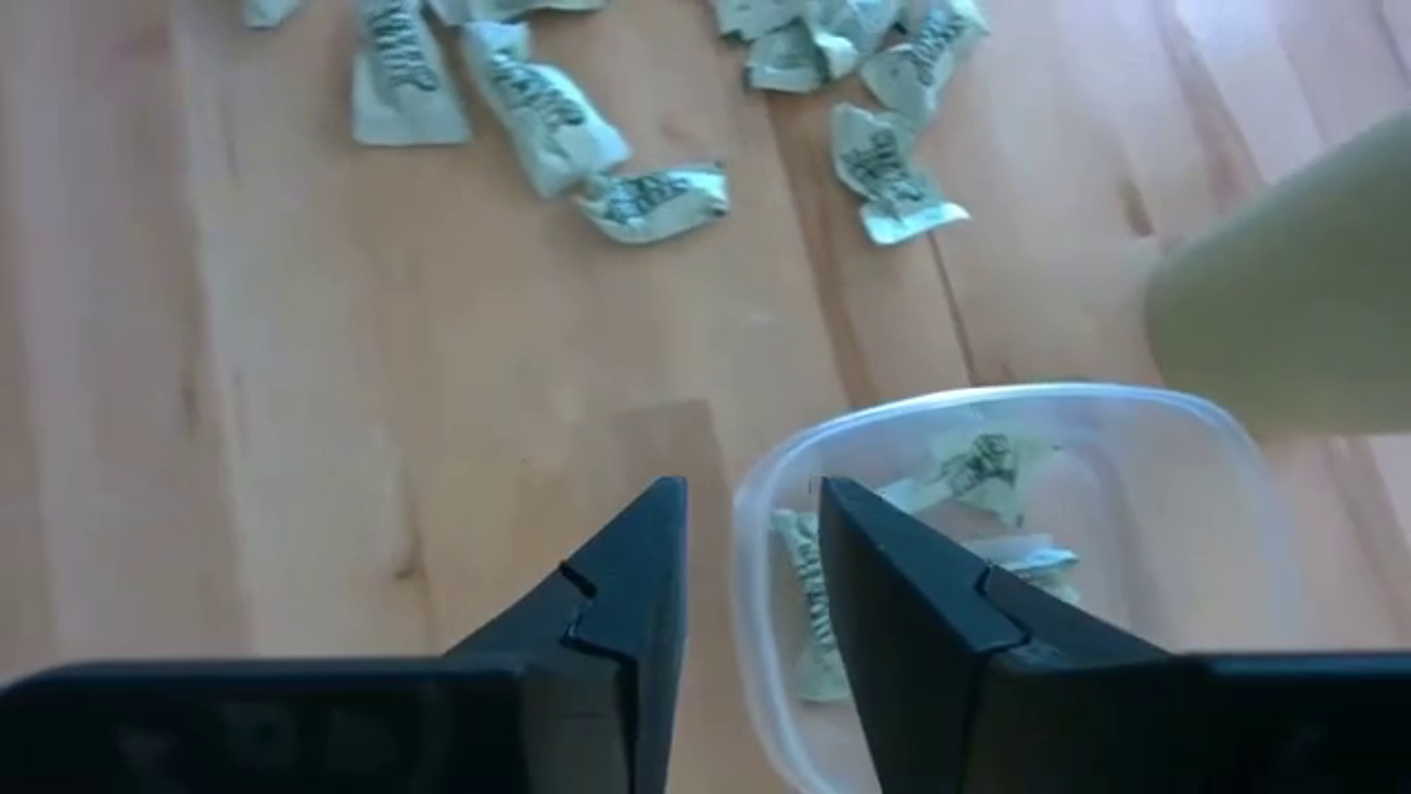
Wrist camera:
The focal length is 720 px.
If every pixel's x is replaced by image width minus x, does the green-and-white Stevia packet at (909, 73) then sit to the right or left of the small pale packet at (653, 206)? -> left
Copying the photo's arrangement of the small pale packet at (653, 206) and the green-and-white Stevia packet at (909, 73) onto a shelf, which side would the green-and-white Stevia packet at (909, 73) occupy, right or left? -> right
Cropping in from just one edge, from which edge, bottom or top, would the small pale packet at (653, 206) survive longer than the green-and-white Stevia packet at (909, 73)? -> top
